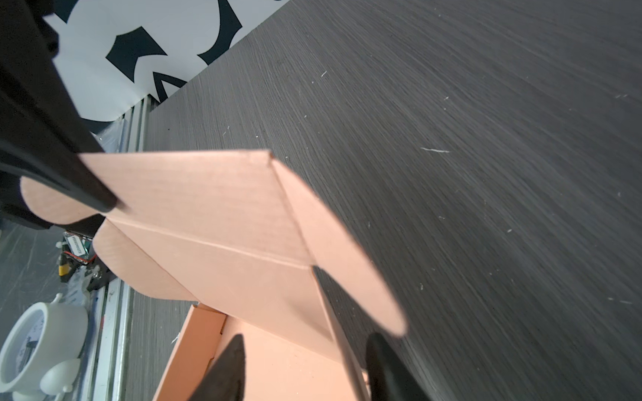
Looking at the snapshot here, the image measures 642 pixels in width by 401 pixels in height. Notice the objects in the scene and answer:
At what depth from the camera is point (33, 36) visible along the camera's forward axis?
8.4cm

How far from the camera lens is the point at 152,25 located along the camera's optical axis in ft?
1.571

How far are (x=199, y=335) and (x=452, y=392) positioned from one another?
0.629 ft

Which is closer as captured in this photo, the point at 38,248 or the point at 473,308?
the point at 473,308

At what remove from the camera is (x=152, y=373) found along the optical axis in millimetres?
240

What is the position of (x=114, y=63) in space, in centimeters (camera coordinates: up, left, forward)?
(26.8, 43.1, 49.7)

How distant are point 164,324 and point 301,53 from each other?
382 mm

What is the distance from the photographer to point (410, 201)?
21.7 cm

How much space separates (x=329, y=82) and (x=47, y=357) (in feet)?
1.440

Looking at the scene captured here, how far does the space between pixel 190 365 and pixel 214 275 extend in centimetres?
12.7

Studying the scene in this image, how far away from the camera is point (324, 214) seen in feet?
0.200

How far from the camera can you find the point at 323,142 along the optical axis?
0.285 metres

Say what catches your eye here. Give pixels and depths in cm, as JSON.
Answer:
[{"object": "tray floor", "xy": [283, 379], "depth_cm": 19.2}]

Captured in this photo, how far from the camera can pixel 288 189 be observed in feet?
0.201

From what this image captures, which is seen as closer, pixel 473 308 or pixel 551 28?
pixel 473 308

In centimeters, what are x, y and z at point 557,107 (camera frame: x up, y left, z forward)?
(6.8, -18.4, 20.6)

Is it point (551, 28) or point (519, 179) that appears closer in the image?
point (519, 179)

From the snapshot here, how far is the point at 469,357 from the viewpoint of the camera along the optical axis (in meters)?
0.160
